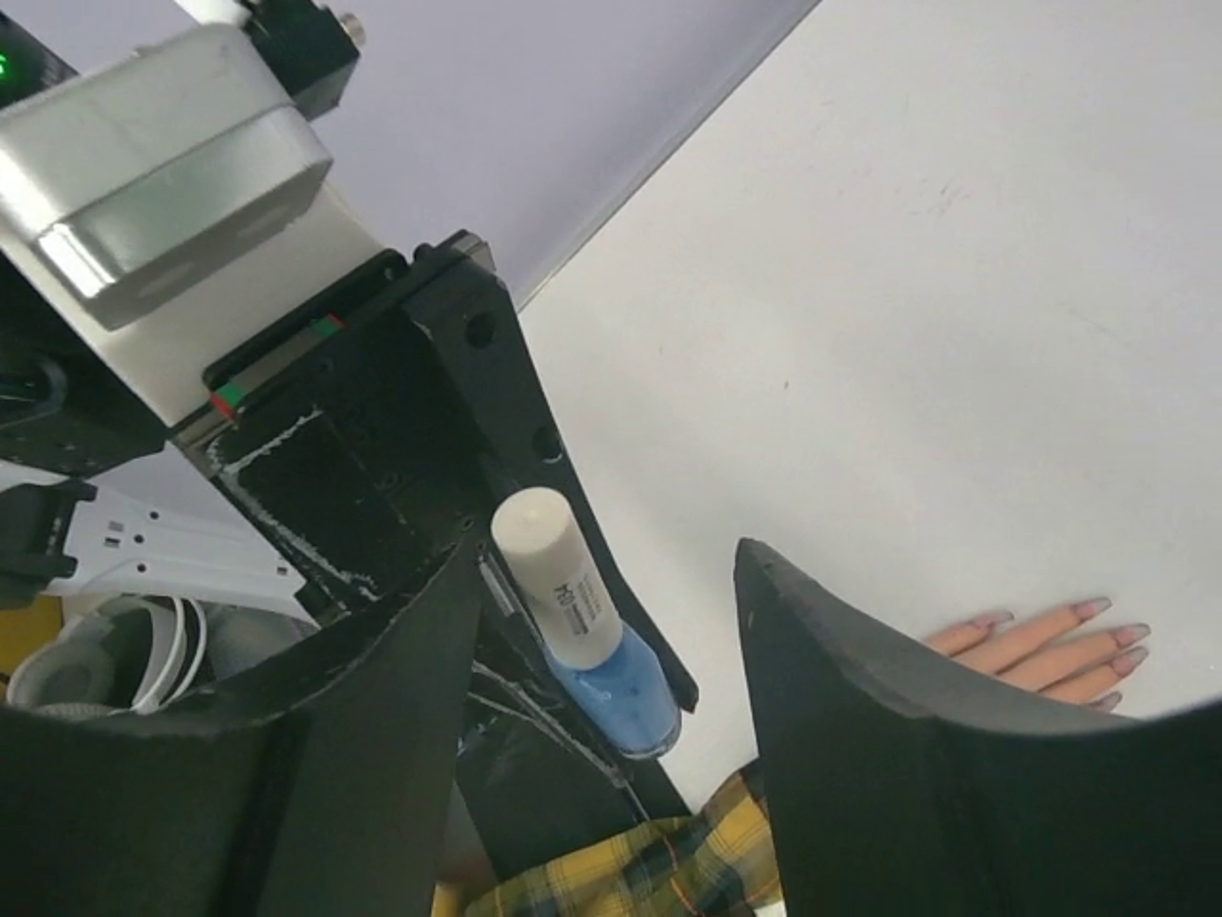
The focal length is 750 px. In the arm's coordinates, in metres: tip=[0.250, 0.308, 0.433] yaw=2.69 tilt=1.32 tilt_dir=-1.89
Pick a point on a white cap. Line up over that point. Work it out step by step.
White cap: pixel (537, 533)
Where the gripper would land: (606, 556)
Offset right in the picture ≈ -0.003 m
Offset up in the picture ≈ 0.000 m
Picture right, in the arm's axes = (cos(yaw), sin(yaw)) = (cos(2.69), sin(2.69)) = (-0.900, 0.436)
Picture up, in the arm's axes = (-sin(yaw), cos(yaw)) = (-0.436, -0.900)
Move = offset right × picture right + offset up × picture up = -0.003 × (-0.900, 0.436) + 0.000 × (-0.436, -0.900) = (0.003, -0.001) m
Goal = tip + move = (0.250, 0.308) + (0.003, -0.001) = (0.253, 0.307) m
Length of the move = √(0.003² + (-0.001)²) = 0.003 m
Already lined up (within 0.02 m)? 0.003 < 0.02, so yes
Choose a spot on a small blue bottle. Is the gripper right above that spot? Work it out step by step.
Small blue bottle: pixel (608, 669)
Where the gripper would land: (606, 556)
Offset right in the picture ≈ -0.009 m
Offset up in the picture ≈ -0.020 m
Picture right, in the arm's axes = (cos(yaw), sin(yaw)) = (cos(2.69), sin(2.69)) = (-0.900, 0.436)
Picture up, in the arm's axes = (-sin(yaw), cos(yaw)) = (-0.436, -0.900)
Move = offset right × picture right + offset up × picture up = -0.009 × (-0.900, 0.436) + (-0.020) × (-0.436, -0.900) = (0.017, 0.014) m
Goal = tip + move = (0.250, 0.308) + (0.017, 0.014) = (0.267, 0.322) m
Length of the move = √(0.017² + 0.014²) = 0.022 m
Lined up (within 0.02 m)? 0.022 ≥ 0.02, so no
